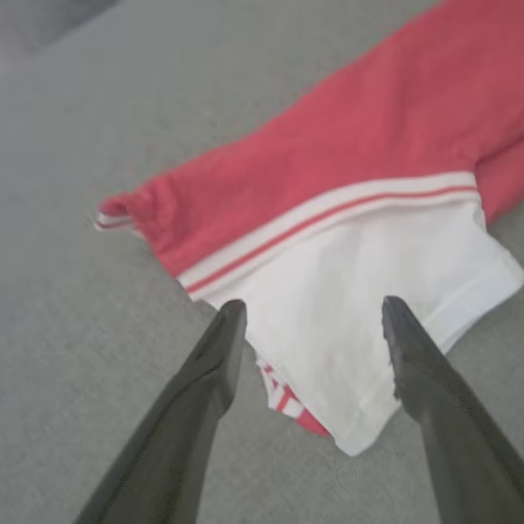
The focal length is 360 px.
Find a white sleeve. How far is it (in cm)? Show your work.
Pixel: (357, 263)
Edge pixels: (265, 385), (498, 242)
Span in the image = sqrt((498 - 265)^2 + (385 - 242)^2) = 273 px
Actual span ≈ 13.8 cm
Depth = focal length * actual span / span in the image = 360 * 13.8 / 273 = 18.2 cm
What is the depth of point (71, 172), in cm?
21.9
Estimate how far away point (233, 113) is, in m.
0.225
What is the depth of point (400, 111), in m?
0.199
